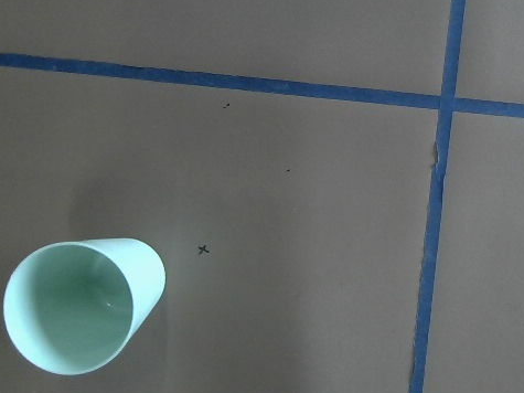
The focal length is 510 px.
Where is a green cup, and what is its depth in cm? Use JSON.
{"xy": [78, 297], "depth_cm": 35.5}
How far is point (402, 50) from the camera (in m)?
0.37
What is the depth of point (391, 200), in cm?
37.1
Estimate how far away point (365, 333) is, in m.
0.37
